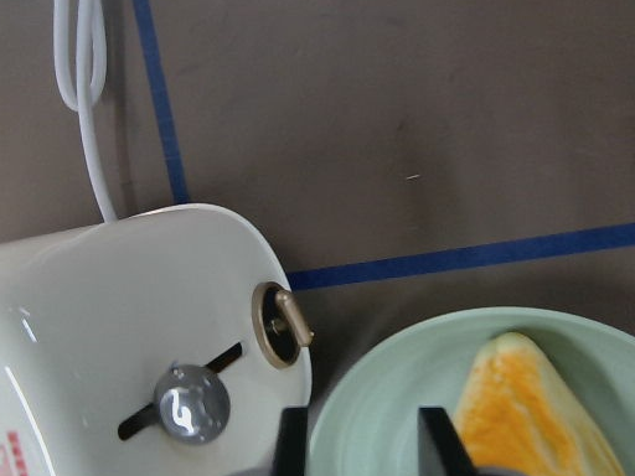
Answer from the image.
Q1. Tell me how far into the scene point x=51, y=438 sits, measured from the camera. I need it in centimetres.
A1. 15.4 cm

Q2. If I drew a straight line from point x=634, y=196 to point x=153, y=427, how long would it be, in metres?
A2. 0.210 m

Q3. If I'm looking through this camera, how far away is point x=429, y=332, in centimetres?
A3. 25.9 cm

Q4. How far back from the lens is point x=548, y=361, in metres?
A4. 0.246 m

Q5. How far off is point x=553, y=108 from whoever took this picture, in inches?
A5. 9.8 in

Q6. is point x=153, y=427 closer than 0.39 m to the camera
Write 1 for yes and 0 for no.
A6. 1

